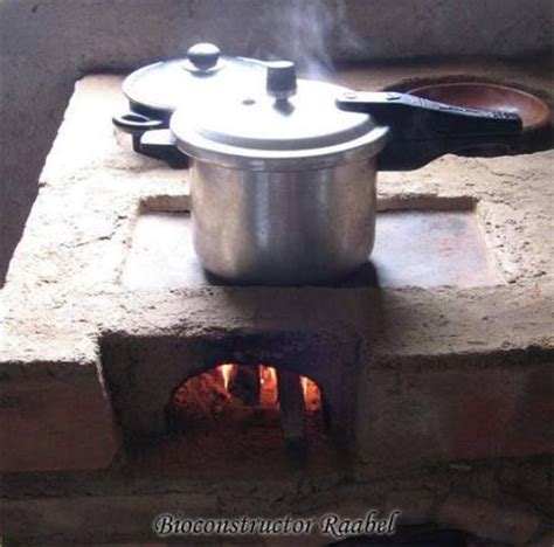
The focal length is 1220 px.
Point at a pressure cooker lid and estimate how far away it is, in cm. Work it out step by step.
Position in the image: (274, 123)
Edges: (171, 125), (383, 127)
Size in pixels = sqrt((383 - 171)**2 + (127 - 125)**2) = 212 px
True size ~ 22.5 cm
Distance from the camera = focal length * true size / size in pixels = 1220 * 22.5 / 212 = 129.5 cm
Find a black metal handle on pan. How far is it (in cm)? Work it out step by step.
Position in the image: (430, 126)
Edges: (337, 103), (519, 136)
Size in pixels = sqrt((519 - 337)**2 + (136 - 103)**2) = 185 px
True size ~ 20.0 cm
Distance from the camera = focal length * true size / size in pixels = 1220 * 20.0 / 185 = 131.9 cm
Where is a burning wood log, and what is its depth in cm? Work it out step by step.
Position in the image: (291, 408)
Edges: (286, 371), (296, 448)
Size in pixels = sqrt((296 - 286)**2 + (448 - 371)**2) = 78 px
True size ~ 9.1 cm
Distance from the camera = focal length * true size / size in pixels = 1220 * 9.1 / 78 = 142.3 cm
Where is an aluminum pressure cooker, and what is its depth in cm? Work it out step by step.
Position in the image: (303, 171)
Edges: (194, 199), (513, 115)
Size in pixels = sqrt((513 - 194)**2 + (199 - 115)**2) = 330 px
True size ~ 35.5 cm
Distance from the camera = focal length * true size / size in pixels = 1220 * 35.5 / 330 = 131.2 cm
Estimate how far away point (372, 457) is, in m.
1.39
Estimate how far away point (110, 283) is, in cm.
139.7
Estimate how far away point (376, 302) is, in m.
1.36
